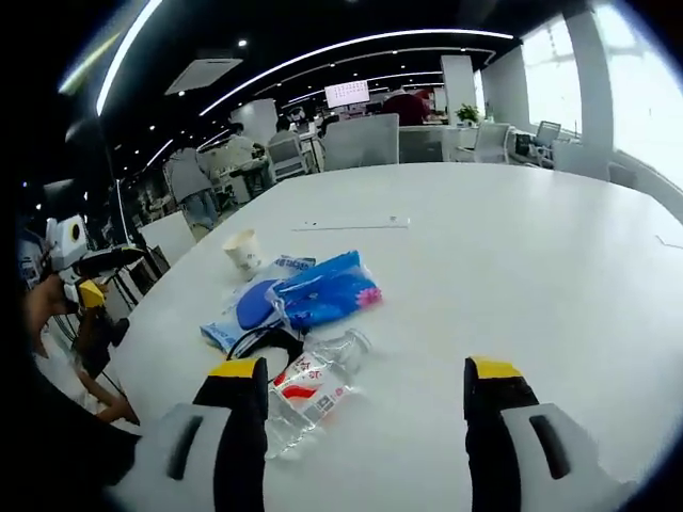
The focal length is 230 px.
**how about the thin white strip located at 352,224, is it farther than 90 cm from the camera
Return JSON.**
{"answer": false}

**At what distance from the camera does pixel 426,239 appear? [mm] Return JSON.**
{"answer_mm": 429}

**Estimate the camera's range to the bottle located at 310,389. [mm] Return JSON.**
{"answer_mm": 199}

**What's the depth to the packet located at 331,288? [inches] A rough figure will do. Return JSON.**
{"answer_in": 12}

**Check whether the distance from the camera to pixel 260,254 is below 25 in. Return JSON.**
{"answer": true}

